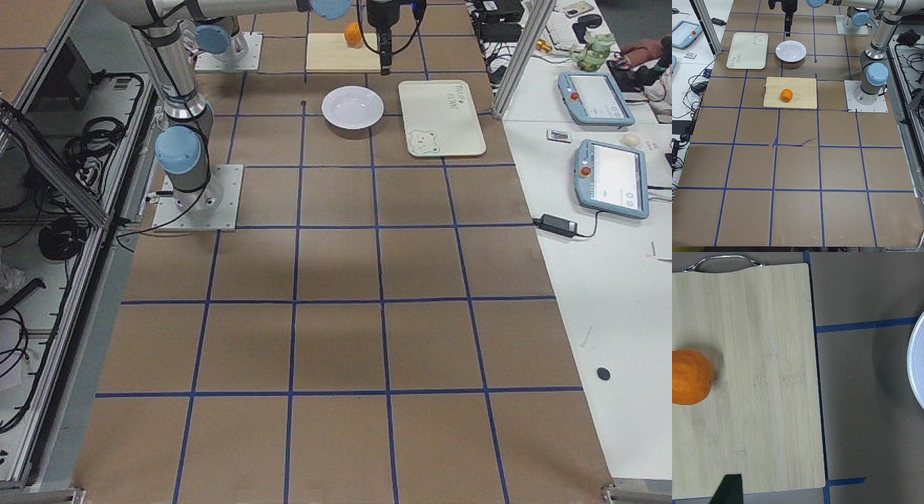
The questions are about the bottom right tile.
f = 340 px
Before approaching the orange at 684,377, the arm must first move 180 mm to the left and 6 mm up.
